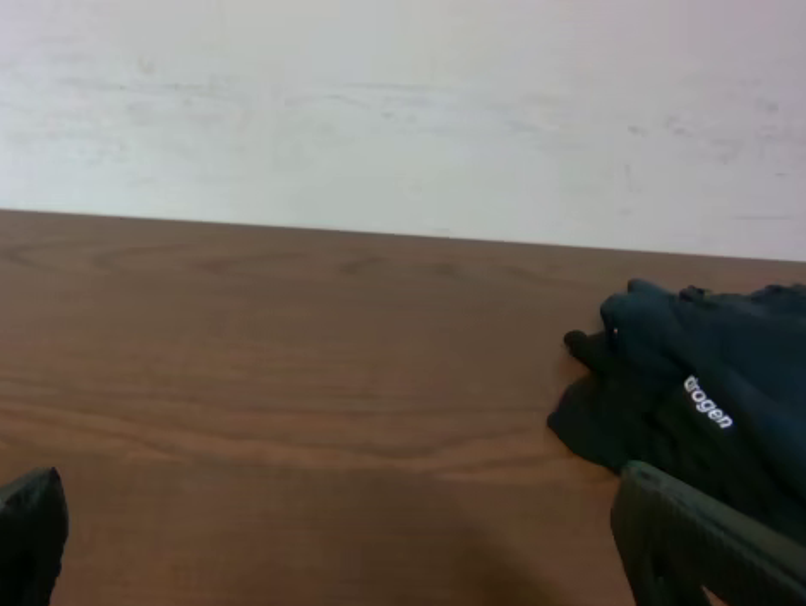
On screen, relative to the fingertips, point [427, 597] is lower.
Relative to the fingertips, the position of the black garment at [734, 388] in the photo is higher.
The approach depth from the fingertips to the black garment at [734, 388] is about 201 mm.
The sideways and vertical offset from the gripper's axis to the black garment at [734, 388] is 231 mm right and 105 mm down.
